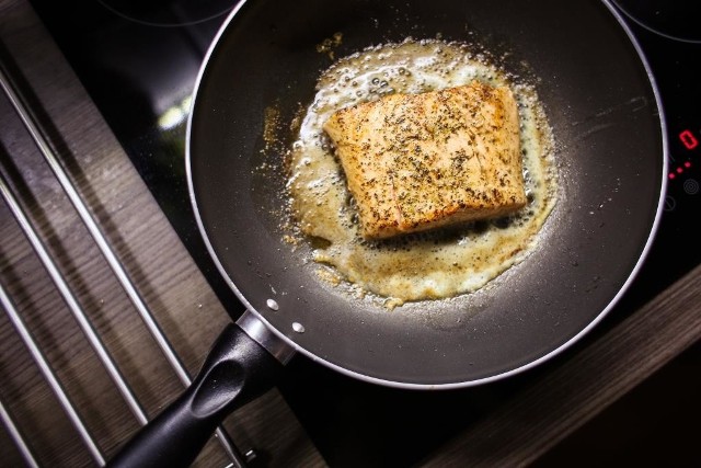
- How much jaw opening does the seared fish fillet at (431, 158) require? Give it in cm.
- 8.2 cm.
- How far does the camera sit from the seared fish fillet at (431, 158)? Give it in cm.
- 57.7 cm.
